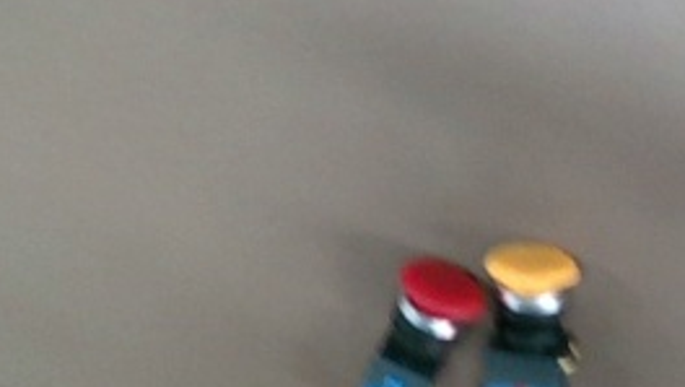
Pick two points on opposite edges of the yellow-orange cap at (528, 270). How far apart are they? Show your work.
Actual span ≈ 3.9 cm
Endpoints: (486, 270), (579, 270)
Span in the image = 579 - 486 = 93 px
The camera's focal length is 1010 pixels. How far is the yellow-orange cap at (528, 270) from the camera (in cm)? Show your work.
Distance from the camera = focal length × actual span / span in the image = 1010 × 3.9 / 93 = 42.4 cm
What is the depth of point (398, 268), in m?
0.46
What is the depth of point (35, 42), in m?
0.46
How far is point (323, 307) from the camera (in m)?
0.47
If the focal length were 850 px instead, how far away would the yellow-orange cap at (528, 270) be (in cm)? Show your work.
Distance from the camera = focal length × actual span / span in the image = 850 × 3.9 / 93 = 35.6 cm
